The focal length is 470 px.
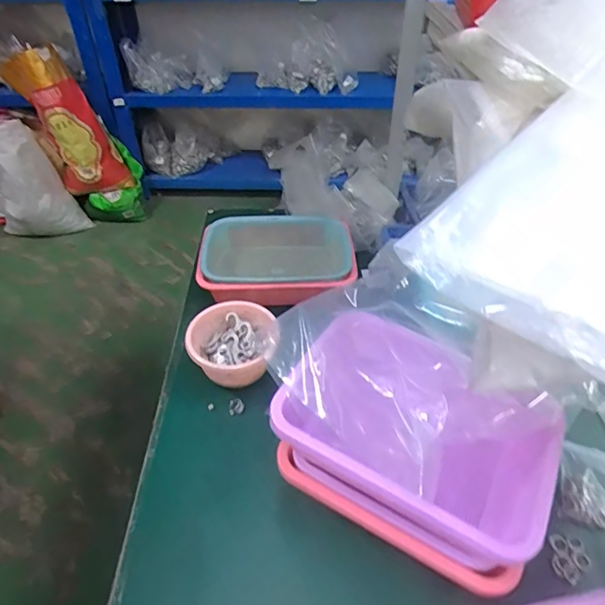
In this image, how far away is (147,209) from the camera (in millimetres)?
2518

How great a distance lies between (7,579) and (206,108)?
2.078m

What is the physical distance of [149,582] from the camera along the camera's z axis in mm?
581

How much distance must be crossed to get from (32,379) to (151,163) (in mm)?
1292

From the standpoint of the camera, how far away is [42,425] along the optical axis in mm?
1627

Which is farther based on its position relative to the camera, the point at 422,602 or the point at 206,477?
the point at 206,477

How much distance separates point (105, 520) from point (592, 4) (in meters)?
1.518

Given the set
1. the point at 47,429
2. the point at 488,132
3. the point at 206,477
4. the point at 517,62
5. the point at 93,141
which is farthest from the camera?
the point at 93,141

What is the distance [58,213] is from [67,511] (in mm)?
1420

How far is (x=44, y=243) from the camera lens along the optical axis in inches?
92.13

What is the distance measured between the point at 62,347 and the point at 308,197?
1255 millimetres

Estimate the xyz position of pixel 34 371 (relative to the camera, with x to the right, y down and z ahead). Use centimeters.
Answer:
(-99.8, 25.7, 173.5)

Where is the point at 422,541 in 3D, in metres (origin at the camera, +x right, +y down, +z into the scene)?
(0.138, 0.273, 0.533)

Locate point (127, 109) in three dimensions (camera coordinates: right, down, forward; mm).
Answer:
(-851, -941, 2266)

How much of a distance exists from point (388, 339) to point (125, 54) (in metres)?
2.123

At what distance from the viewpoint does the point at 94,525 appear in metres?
1.331

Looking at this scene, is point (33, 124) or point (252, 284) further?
point (33, 124)

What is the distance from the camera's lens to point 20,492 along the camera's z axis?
141.5 centimetres

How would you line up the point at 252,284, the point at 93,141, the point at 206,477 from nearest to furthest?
1. the point at 206,477
2. the point at 252,284
3. the point at 93,141

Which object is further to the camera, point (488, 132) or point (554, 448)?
point (554, 448)

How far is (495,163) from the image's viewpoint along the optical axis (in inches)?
13.95

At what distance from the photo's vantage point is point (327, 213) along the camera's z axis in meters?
1.045

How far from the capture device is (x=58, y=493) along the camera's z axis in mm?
1421
